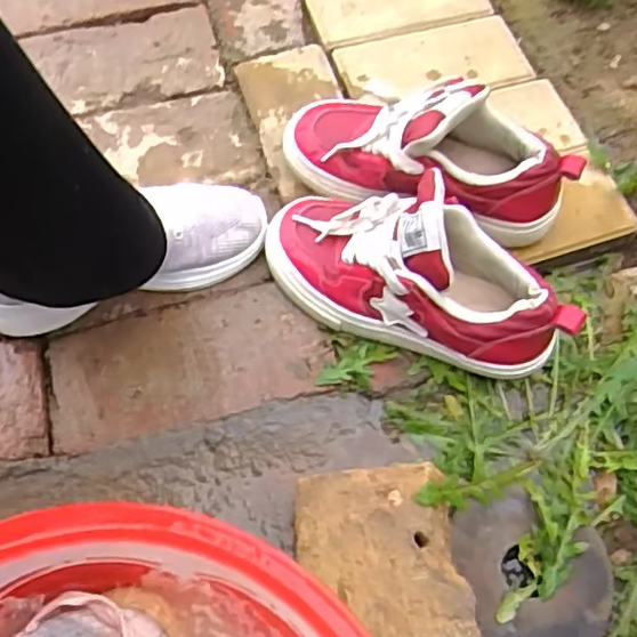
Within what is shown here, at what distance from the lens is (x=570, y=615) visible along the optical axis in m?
0.47

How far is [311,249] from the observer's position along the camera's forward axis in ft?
1.81

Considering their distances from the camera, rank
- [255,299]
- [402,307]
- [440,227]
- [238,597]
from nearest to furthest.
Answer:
[238,597] → [440,227] → [402,307] → [255,299]

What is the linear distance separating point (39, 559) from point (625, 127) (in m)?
0.66

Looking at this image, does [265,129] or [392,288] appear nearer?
[392,288]

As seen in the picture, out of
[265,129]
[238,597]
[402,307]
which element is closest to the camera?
[238,597]

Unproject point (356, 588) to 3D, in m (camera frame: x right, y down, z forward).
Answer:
(0.025, 0.175, 0.437)

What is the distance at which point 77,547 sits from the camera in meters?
0.40

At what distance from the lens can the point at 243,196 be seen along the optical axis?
0.59 meters

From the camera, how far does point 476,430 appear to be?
535mm

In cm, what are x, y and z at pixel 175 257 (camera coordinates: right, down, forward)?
(-11.7, -5.0, 55.2)

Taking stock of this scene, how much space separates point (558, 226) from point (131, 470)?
0.42 meters

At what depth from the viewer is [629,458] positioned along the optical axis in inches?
20.27

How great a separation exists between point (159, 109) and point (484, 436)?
0.43 meters

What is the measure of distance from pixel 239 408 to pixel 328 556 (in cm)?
14.1

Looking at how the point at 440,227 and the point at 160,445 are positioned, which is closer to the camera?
the point at 440,227

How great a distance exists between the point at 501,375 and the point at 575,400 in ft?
0.23

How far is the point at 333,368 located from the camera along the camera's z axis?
55.1 cm

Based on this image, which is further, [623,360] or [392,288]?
[623,360]

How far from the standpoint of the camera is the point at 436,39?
2.313 feet

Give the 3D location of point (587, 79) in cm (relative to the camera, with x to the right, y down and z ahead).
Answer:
(29.0, -25.8, 72.8)

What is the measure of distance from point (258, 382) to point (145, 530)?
0.568 feet

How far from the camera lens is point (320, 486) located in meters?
0.47
